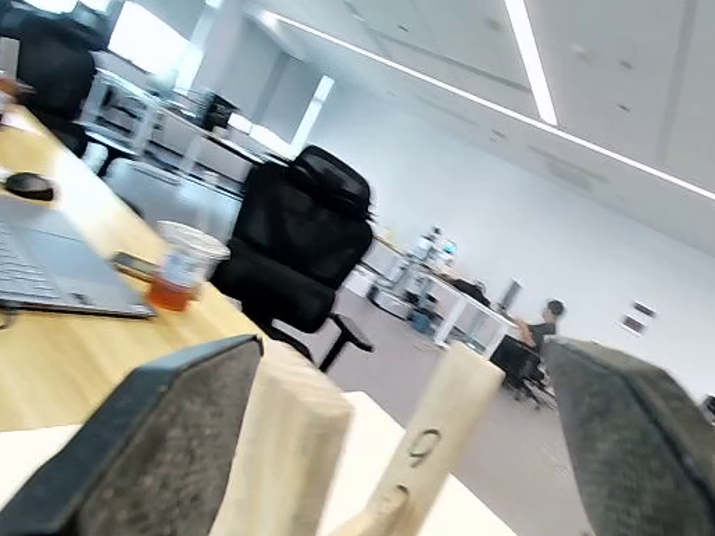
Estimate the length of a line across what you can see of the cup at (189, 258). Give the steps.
Physical span: about 13.5 cm
Endpoints: (183, 310), (194, 228)
Span in the image = sqrt((194 - 183)^2 + (310 - 228)^2) = 83 px
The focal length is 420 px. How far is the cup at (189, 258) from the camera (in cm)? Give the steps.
Depth = focal length * physical span / span in the image = 420 * 13.5 / 83 = 68.3 cm
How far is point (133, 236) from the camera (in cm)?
82.7
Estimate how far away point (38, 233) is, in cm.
62.7
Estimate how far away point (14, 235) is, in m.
0.585
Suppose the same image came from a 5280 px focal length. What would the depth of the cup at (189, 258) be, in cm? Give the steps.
Depth = focal length * physical span / span in the image = 5280 * 13.5 / 83 = 858.8 cm
